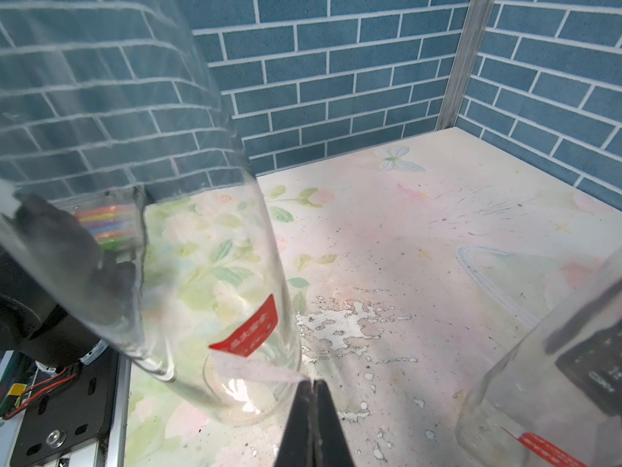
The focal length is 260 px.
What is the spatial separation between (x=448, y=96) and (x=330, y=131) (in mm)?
327

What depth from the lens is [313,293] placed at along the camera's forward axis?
1.082ft

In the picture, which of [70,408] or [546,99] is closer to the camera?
[70,408]

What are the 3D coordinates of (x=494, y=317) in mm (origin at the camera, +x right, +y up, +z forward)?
(212, -91, 303)

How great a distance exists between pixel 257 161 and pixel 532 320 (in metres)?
0.515

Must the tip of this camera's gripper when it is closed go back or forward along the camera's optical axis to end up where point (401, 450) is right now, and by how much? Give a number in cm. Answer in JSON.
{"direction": "forward", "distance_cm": 12.3}

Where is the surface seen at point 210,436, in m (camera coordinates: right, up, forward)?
(-0.089, -0.167, 0.224)

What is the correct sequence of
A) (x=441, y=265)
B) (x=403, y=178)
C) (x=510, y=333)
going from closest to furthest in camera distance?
1. (x=510, y=333)
2. (x=441, y=265)
3. (x=403, y=178)

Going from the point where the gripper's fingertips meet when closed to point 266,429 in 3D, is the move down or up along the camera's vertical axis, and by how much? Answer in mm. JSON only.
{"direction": "down", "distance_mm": 108}

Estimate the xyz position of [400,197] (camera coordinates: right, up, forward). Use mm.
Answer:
(158, 58, 469)

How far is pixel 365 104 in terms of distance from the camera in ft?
1.997

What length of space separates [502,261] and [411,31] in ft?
1.541

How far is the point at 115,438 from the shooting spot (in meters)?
0.224

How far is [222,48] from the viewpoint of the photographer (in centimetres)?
43.4

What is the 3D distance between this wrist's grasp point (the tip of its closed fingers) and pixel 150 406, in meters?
0.235

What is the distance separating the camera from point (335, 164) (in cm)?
55.3

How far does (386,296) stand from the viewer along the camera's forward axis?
32.5 centimetres

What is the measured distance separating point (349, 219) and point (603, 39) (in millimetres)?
482

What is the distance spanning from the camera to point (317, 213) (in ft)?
1.456

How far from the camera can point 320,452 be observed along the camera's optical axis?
6.2 centimetres

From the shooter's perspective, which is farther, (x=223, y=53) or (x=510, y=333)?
(x=223, y=53)

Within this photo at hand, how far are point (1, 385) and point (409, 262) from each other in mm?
469

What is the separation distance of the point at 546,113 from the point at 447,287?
17.45 inches

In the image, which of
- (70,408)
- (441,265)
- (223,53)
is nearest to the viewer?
(70,408)

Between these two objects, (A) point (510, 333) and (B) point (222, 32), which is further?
(B) point (222, 32)

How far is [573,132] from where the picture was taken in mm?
494

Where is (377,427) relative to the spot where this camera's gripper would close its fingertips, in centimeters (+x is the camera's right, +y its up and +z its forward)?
(6.0, -10.6, 13.5)
